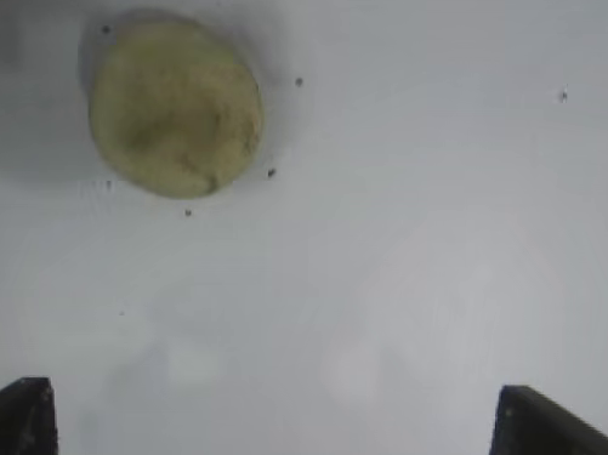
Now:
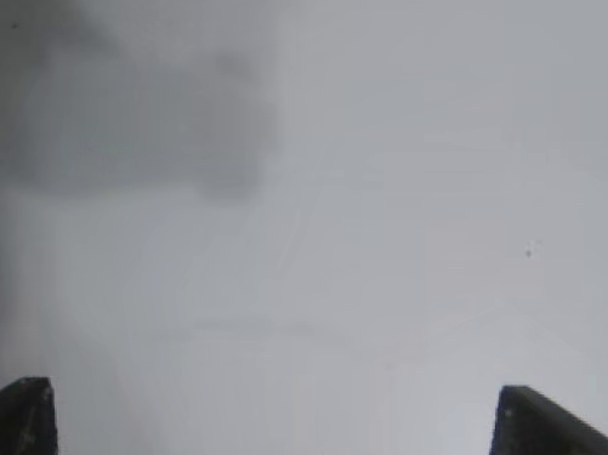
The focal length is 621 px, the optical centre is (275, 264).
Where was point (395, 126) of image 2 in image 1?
out of view
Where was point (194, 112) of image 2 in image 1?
out of view
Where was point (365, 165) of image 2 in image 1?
out of view
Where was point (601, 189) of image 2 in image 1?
out of view
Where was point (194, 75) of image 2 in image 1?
out of view
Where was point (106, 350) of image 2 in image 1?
out of view
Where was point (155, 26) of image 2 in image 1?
out of view
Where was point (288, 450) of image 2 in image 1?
out of view
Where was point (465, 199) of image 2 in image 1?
out of view
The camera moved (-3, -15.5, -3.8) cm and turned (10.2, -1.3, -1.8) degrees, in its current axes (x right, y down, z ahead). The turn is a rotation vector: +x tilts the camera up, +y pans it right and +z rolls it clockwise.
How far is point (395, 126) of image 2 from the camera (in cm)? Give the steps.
Match in image 1: out of view, so can't triangulate
Depth ~ 27.2 cm
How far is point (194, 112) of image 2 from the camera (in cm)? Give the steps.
Match in image 1: out of view, so can't triangulate
Depth ~ 27.6 cm
